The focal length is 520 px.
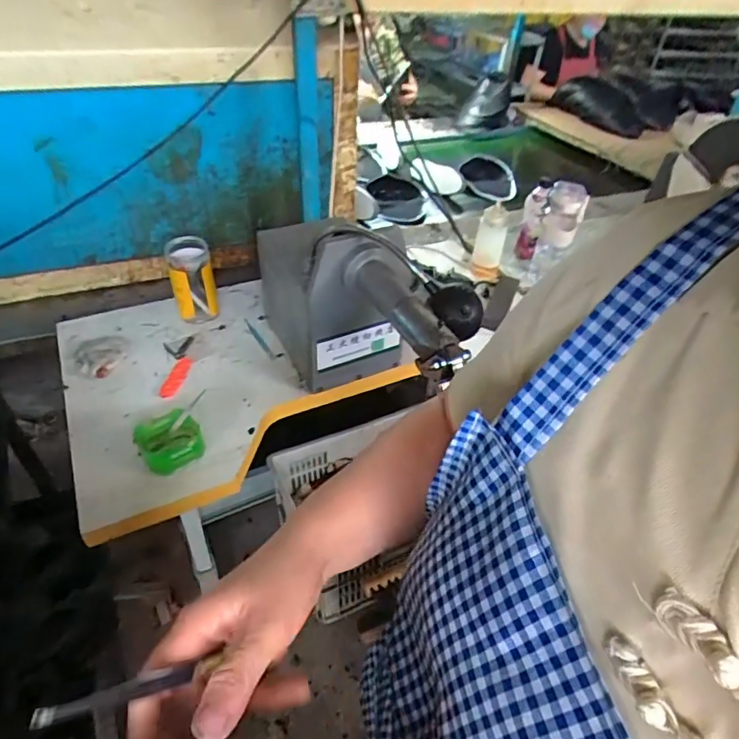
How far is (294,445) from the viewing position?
4.890ft

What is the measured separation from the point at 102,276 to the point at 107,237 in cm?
13.2

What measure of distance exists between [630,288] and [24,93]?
128.6 cm

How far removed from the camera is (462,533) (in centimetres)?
27.3

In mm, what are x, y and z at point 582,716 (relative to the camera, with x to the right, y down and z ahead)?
(82, 133, 199)

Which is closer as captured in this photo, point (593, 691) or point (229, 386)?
point (593, 691)

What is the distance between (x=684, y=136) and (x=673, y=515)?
1.680 metres

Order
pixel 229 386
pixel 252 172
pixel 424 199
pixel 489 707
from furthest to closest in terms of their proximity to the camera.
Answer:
1. pixel 424 199
2. pixel 252 172
3. pixel 229 386
4. pixel 489 707

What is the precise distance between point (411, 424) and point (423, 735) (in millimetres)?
228

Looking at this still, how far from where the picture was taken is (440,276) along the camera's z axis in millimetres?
1347

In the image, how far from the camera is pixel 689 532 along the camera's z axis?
177mm

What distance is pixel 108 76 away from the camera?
1038 mm

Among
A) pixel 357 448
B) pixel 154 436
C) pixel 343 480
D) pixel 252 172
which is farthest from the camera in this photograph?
pixel 357 448

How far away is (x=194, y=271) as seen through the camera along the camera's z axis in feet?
3.460

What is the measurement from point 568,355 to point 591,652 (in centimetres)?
12.4

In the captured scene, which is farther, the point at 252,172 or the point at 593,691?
the point at 252,172

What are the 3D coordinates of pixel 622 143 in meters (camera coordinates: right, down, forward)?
(1.166, -1.043, 2.383)

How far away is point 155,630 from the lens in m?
1.422

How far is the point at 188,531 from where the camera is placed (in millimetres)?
1454

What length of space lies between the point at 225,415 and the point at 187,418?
68mm

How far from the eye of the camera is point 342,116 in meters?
1.208

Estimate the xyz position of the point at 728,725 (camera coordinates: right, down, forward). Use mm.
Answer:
(109, 108, 157)

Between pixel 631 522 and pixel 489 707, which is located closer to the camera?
pixel 631 522
